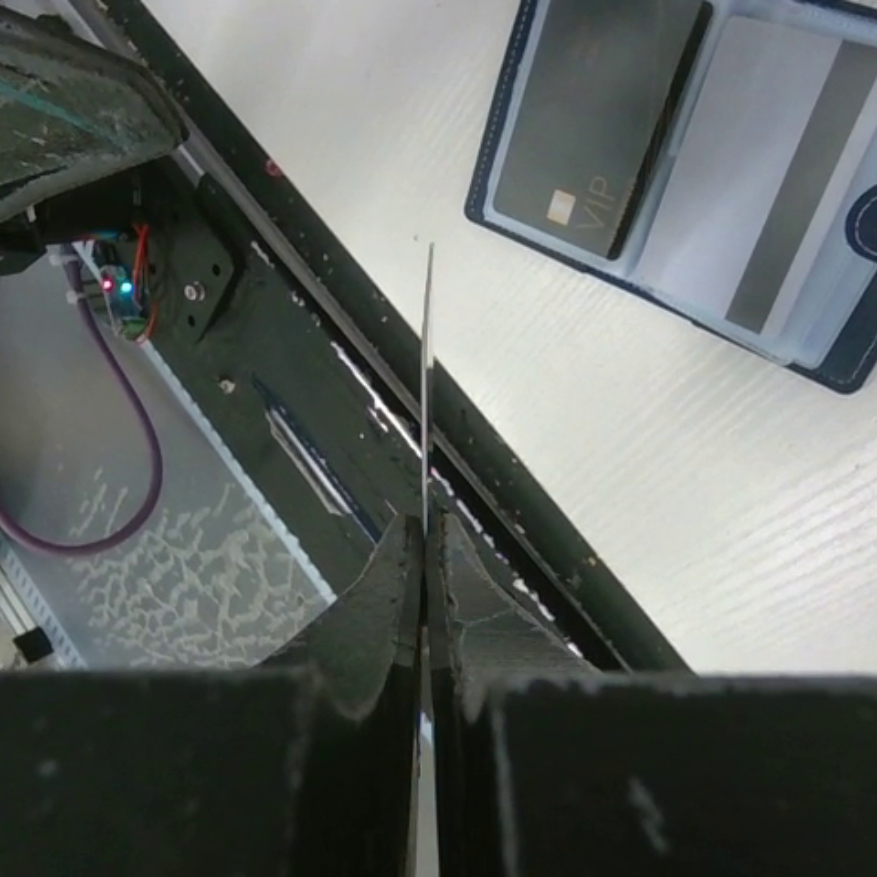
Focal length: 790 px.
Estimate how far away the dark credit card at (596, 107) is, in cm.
28.3
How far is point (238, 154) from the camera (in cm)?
39.8
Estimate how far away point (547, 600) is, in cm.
36.0
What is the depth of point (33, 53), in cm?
11.3
